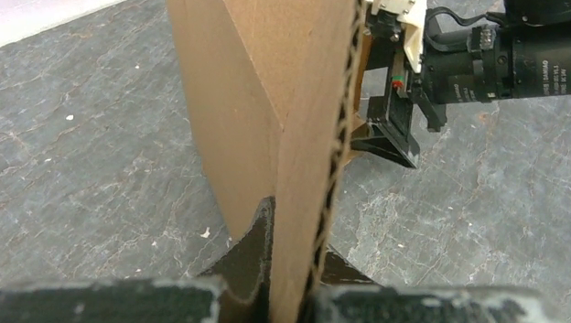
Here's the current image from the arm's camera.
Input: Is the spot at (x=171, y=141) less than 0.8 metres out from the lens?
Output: Yes
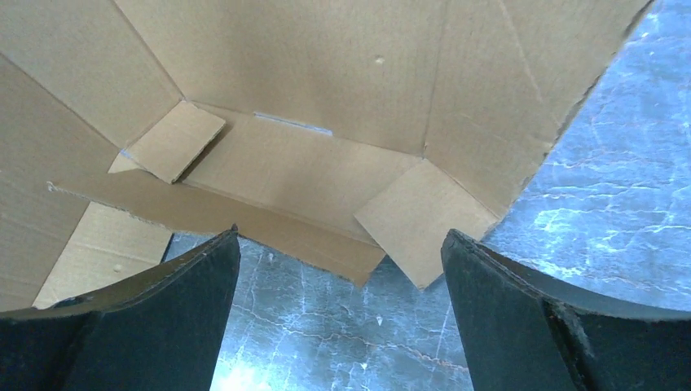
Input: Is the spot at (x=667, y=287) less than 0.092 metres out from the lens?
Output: No
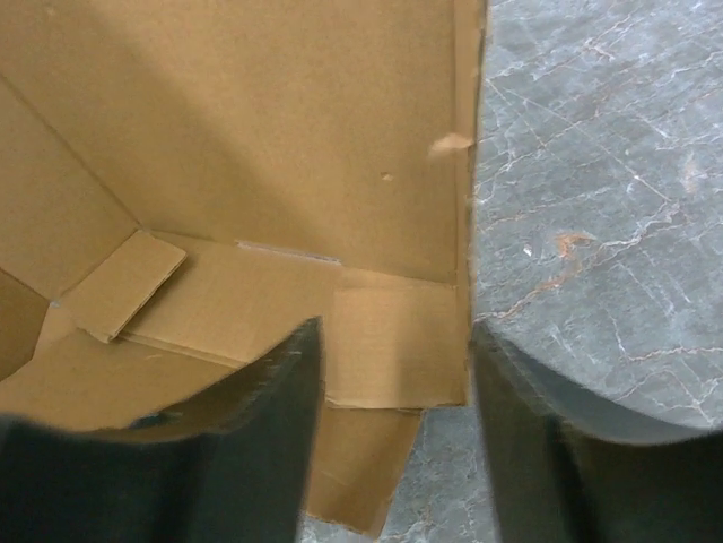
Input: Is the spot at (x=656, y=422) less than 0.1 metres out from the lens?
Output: Yes
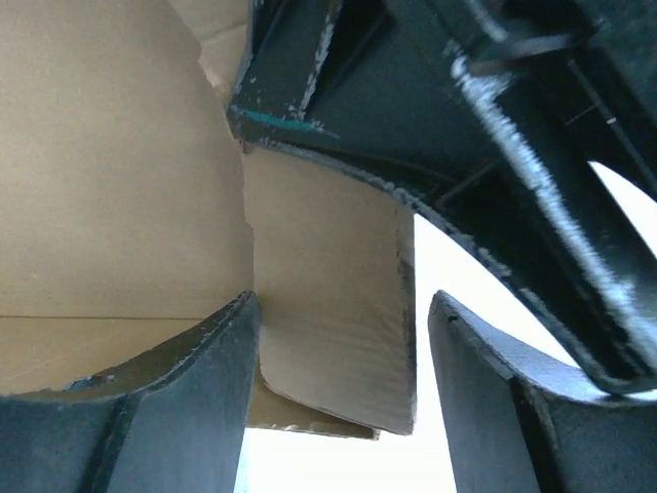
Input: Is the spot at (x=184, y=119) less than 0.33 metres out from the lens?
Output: Yes
